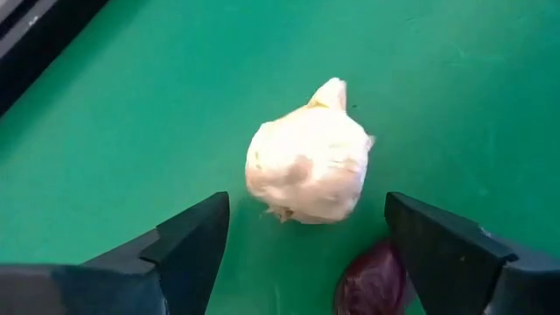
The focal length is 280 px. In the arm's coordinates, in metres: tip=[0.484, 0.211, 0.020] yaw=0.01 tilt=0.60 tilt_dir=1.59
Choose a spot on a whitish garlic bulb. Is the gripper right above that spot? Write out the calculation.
Whitish garlic bulb: at (308, 171)
Where the gripper would land: (308, 209)
Error right in the picture ≈ -0.002 m
Error up in the picture ≈ 0.011 m
Picture right, in the arm's axes = (cos(yaw), sin(yaw)) = (cos(0.01), sin(0.01)) = (1.000, 0.010)
Picture up, in the arm's axes = (-sin(yaw), cos(yaw)) = (-0.010, 1.000)
Move = error right × picture right + error up × picture up = -0.002 × (1.000, 0.010) + 0.011 × (-0.010, 1.000) = (-0.002, 0.011) m
Target = tip + move = (0.484, 0.211) + (-0.002, 0.011) = (0.482, 0.222) m
Distance to move = √((-0.002)² + 0.011²) = 0.011 m
Lined up (within 0.02 m)? 0.011 < 0.02, so yes
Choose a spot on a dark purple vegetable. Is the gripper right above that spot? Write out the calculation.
Dark purple vegetable: at (372, 282)
Where the gripper would land: (308, 209)
Error right in the picture ≈ 0.023 m
Error up in the picture ≈ -0.026 m
Picture right, in the arm's axes = (cos(yaw), sin(yaw)) = (cos(0.01), sin(0.01)) = (1.000, 0.010)
Picture up, in the arm's axes = (-sin(yaw), cos(yaw)) = (-0.010, 1.000)
Move = error right × picture right + error up × picture up = 0.023 × (1.000, 0.010) + (-0.026) × (-0.010, 1.000) = (0.023, -0.026) m
Target = tip + move = (0.484, 0.211) + (0.023, -0.026) = (0.507, 0.185) m
Distance to move = √(0.023² + (-0.026)²) = 0.035 m
Lined up (within 0.02 m)? 0.035 ≥ 0.02, so no
